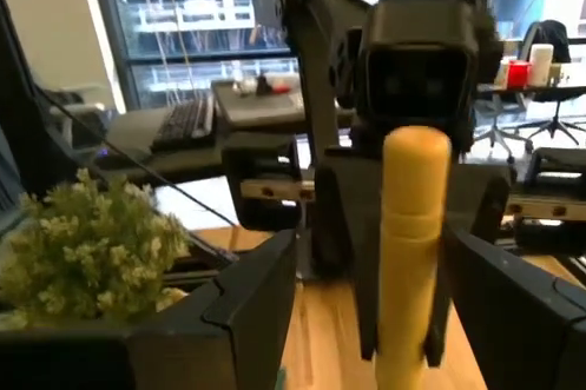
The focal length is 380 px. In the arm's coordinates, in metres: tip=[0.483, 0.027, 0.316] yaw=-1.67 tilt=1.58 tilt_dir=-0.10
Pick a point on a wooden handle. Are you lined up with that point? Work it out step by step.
Wooden handle: at (416, 146)
Going straight down, the gripper lands at: (378, 242)
Offset right in the image ≈ 0.009 m
Offset up in the image ≈ -0.006 m (measured parallel to the ground, though from here the point appears above the landing spot)
Image right, in the arm's axes = (cos(yaw), sin(yaw)) = (cos(-1.67), sin(-1.67)) = (-0.099, -0.995)
Image up, in the arm's axes = (-sin(yaw), cos(yaw)) = (0.995, -0.099)
Move = offset right * image right + offset up * image up = 0.009 * (-0.099, -0.995) + (-0.006) * (0.995, -0.099) = (-0.007, -0.008) m
Target = tip + move = (0.483, 0.027) + (-0.007, -0.008) = (0.476, 0.019) m
Length of the move = sqrt((-0.007)^2 + (-0.008)^2) = 0.011 m
Lined up (within 0.02 m)? 0.011 < 0.02, so yes
